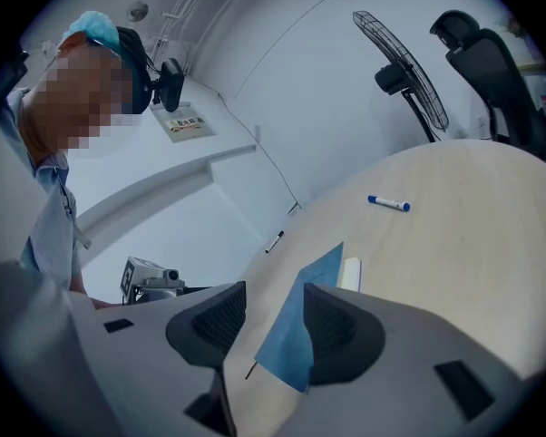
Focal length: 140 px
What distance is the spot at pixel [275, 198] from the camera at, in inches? 53.2
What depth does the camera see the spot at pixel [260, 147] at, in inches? 58.7
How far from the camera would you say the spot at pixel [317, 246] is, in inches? 15.0
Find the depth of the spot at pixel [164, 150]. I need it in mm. 716
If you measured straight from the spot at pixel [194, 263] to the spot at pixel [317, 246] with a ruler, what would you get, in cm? 75.4
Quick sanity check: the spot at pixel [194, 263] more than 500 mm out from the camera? Yes
